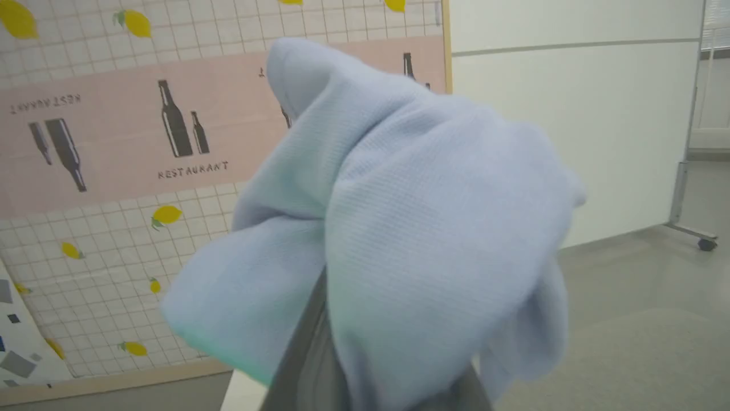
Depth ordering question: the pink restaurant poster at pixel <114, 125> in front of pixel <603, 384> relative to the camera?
No

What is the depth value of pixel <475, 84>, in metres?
0.929 metres

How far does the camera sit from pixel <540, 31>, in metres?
0.905 metres

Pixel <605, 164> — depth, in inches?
44.5 inches

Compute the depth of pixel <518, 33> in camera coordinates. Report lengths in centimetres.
89.5 centimetres

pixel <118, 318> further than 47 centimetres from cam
Yes

